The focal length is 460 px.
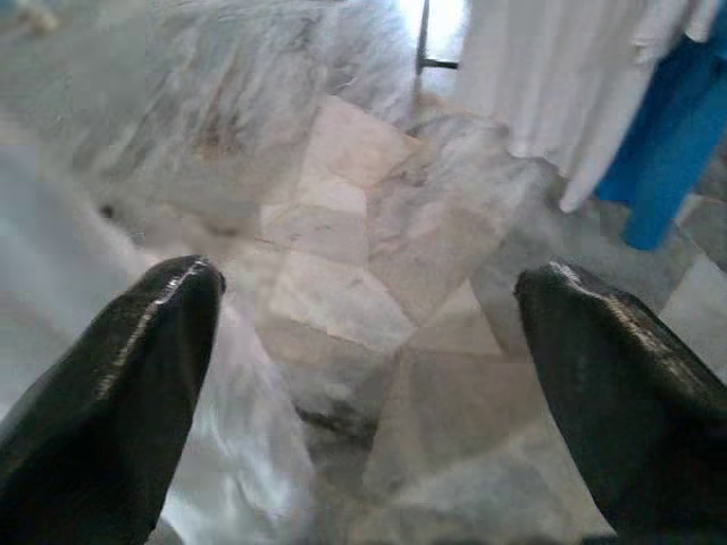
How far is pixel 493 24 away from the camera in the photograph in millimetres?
781

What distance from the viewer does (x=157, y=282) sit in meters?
0.082

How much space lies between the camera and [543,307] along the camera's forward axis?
0.091 m

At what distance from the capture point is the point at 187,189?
3.554ft

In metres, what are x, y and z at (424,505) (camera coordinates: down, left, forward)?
(0.360, -0.091, 0.702)

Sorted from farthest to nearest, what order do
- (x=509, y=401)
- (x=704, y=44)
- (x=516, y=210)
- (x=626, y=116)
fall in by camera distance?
(x=516, y=210)
(x=509, y=401)
(x=626, y=116)
(x=704, y=44)

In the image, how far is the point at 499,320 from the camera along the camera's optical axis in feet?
2.820

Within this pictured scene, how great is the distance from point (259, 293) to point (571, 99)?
2.132 ft

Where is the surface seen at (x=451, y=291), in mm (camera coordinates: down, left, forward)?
(41, -168, 893)

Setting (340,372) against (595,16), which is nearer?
(595,16)

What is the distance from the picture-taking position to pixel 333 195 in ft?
3.425

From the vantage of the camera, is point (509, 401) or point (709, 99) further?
point (509, 401)

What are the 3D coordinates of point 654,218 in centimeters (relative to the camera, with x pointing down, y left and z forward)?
(-9.0, -50.3, 79.3)

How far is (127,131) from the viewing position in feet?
4.007

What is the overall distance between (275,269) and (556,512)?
25.49 inches

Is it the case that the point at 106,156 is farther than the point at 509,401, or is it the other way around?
the point at 106,156

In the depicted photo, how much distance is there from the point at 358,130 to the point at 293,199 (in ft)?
0.883

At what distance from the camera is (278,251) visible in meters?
0.967

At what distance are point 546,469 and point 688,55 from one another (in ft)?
2.009

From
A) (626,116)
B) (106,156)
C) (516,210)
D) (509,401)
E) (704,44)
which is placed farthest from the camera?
(106,156)

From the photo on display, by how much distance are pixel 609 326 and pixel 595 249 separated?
949 millimetres

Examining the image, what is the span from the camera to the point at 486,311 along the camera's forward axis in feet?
2.852
